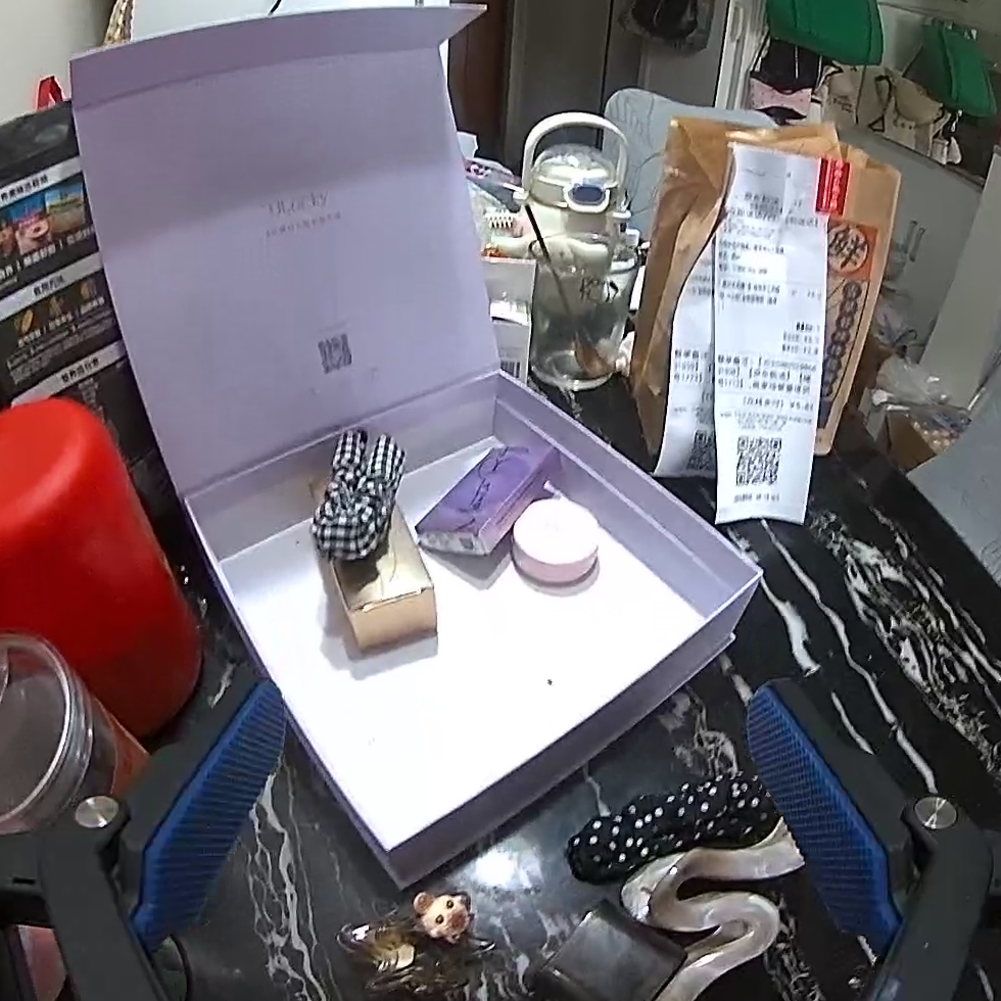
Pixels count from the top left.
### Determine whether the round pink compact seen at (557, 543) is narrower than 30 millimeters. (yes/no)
no

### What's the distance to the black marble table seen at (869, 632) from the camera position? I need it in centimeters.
About 34.0 centimeters from the camera.

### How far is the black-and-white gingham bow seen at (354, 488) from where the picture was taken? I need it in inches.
Its depth is about 12.4 inches.

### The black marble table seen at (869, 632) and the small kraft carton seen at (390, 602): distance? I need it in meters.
0.287 meters

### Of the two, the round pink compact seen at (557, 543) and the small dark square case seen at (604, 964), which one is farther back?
The round pink compact is the more distant one.

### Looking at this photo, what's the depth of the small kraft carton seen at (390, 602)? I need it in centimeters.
It's roughly 29.3 centimeters from the lens.

